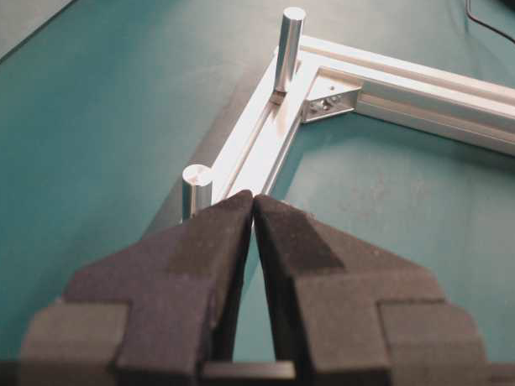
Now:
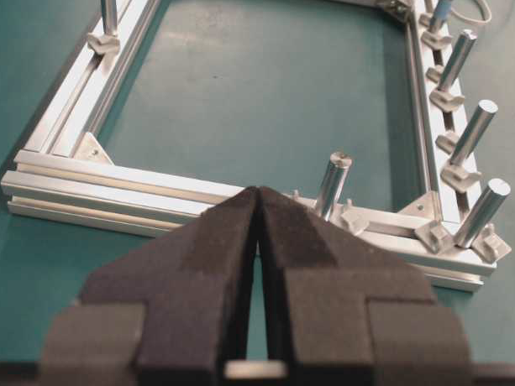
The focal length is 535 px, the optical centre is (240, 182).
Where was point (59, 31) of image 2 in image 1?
[122, 203]
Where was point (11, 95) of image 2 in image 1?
[15, 346]
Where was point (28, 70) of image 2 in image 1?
[56, 287]
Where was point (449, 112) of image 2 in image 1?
out of view
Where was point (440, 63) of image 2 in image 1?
out of view
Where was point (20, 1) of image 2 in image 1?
[77, 137]
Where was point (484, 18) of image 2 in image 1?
out of view
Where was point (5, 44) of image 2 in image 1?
[34, 225]
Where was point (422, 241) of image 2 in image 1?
out of view
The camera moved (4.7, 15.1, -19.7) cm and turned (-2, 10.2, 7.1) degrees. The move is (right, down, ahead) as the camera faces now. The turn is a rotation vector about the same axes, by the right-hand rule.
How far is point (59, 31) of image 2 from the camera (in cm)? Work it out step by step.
In image 1: (122, 203)
Lens distortion: small
Without the rotation = (122, 203) rotated by (2, -10.2, -7.1) degrees = (20, 206)
Disparity in y = 206 - 31 = 175 px
Pixels from centre = 206 - 182 = 24 px
Depth = (focal length · move down - pixels from centre · move ahead) / disparity = (535 · 15.1 - 24 · (-19.7)) / 175 = (8078.5 - (-472.8)) / 175 = 8551.3 / 175 = 48.9 cm
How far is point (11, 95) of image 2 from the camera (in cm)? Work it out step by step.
In image 1: (15, 346)
Lens distortion: small
Without the rotation = (15, 346) rotated by (2, -10.2, -7.1) degrees = (-80, 375)
Disparity in y = 375 - 95 = 280 px
Pixels from centre = 375 - 182 = 193 px
Depth = (focal length · move down - pixels from centre · move ahead) / disparity = (535 · 15.1 - 193 · (-19.7)) / 280 = (8078.5 - (-3802.1)) / 280 = 11880.6 / 280 = 42.4 cm
